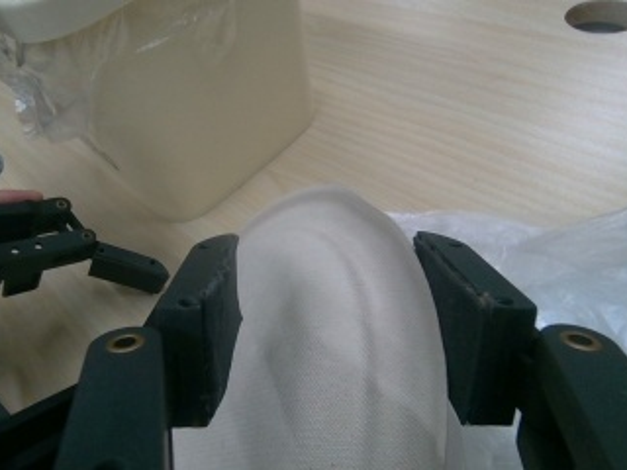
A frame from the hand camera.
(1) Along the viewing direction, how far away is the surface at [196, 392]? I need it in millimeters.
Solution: 74 mm.
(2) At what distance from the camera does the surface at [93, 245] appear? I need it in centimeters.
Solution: 21.3 cm.
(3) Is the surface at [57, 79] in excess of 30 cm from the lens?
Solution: No.
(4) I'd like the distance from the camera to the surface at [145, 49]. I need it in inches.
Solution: 7.5 in.
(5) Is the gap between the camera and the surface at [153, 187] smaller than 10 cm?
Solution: No.
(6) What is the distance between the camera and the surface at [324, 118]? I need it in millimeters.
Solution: 314 mm.
